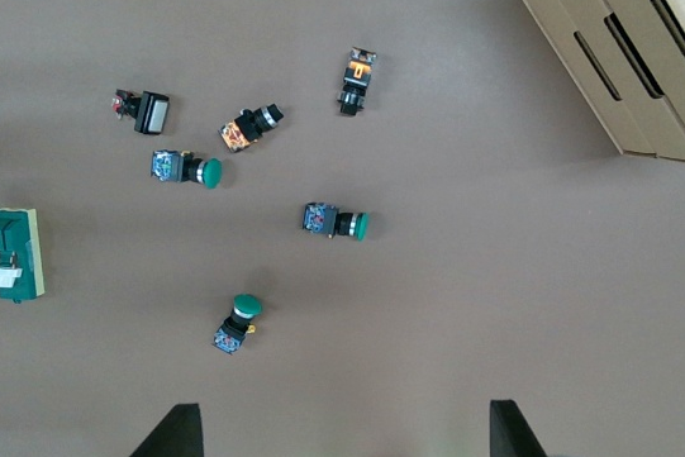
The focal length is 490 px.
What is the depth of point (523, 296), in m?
0.660
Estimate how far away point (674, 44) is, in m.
0.375
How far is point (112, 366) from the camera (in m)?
0.697
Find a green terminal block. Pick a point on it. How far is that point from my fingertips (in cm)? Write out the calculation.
Where the fingertips would meet: pixel (346, 409), depth ≈ 16.4 cm
Green terminal block: pixel (9, 234), depth ≈ 61.2 cm
Forward = object depth − fingertip depth = 61.2 − 16.4 = 44.8 cm
Right of the fingertips ≈ -45.6 cm
Down from the fingertips ≈ -5.5 cm
Total distance = √(forward² + right² + down²) = √(44.8² + (-45.6)² + (-5.5)²) = 64.2 cm
